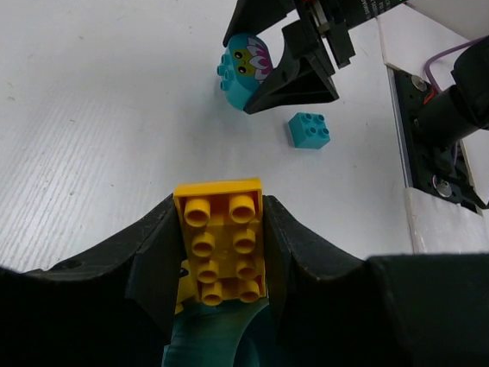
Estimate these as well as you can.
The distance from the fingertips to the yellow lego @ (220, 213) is 1.7 cm.
